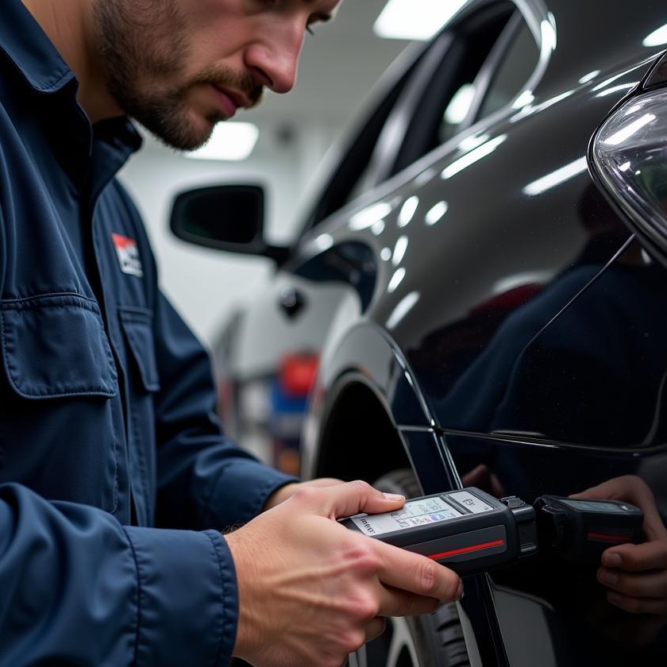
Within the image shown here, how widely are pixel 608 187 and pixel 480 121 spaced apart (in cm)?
50

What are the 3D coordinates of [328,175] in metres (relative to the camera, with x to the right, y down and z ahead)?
(-0.01, -0.39, 1.99)

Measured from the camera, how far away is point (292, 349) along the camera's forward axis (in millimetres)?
1652

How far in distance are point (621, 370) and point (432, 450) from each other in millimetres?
254

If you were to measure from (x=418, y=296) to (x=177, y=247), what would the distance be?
8141 millimetres

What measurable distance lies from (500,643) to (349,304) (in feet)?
1.90

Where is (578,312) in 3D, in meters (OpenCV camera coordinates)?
(0.19, -0.02, 0.61)

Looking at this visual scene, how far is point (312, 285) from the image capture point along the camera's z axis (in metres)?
1.52

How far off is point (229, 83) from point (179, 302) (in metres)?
7.75

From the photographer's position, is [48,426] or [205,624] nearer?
[205,624]

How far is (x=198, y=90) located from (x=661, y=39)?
1.81 feet

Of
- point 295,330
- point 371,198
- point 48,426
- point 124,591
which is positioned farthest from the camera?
point 295,330

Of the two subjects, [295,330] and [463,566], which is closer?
[463,566]

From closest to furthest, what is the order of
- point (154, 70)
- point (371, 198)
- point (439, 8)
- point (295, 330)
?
1. point (154, 70)
2. point (371, 198)
3. point (295, 330)
4. point (439, 8)

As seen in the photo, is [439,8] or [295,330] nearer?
[295,330]

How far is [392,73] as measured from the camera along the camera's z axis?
1751mm

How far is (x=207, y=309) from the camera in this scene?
879 cm

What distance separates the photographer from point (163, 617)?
59 centimetres

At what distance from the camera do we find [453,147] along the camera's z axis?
104cm

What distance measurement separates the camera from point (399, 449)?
1064 millimetres

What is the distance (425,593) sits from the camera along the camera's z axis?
0.64 meters

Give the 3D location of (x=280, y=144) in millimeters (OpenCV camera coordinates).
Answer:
(-580, -2083, 8907)

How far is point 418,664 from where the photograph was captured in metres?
0.81
